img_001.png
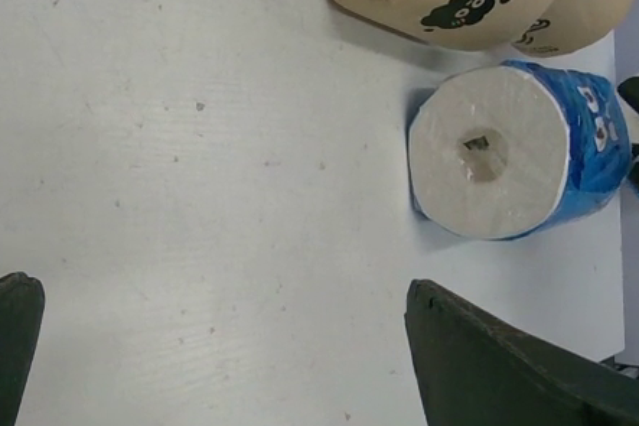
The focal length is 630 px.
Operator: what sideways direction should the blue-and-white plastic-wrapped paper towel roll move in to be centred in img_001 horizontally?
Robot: left
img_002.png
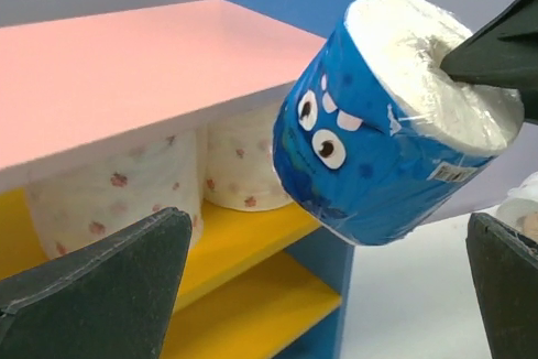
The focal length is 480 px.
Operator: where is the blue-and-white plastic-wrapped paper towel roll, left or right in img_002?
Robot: right
